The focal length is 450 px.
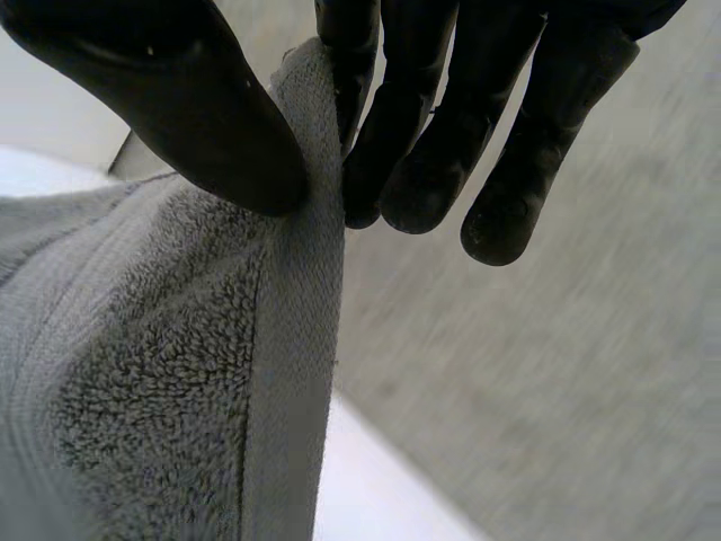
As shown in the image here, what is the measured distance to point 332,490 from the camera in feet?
1.81

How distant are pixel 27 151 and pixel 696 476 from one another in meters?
1.20

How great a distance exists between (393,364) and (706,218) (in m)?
0.48

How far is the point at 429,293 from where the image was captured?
70.8 centimetres

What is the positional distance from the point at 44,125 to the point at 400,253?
2.363ft

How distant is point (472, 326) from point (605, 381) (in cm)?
19.3

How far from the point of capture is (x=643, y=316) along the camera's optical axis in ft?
1.95

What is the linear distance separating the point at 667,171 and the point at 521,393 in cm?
36.5

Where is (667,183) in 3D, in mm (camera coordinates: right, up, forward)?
(418, 112, 592)

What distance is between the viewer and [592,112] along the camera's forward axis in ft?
2.08

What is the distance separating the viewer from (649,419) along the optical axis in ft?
1.92

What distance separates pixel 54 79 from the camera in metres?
0.82

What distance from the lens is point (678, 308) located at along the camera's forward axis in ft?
1.90

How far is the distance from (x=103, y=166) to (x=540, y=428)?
0.99 metres

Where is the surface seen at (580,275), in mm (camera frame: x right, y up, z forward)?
(318, -13, 626)

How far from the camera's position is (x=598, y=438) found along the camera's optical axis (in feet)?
1.99

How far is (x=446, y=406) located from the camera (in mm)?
687

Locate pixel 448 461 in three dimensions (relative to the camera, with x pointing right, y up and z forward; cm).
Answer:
(14.2, -30.0, 68.0)
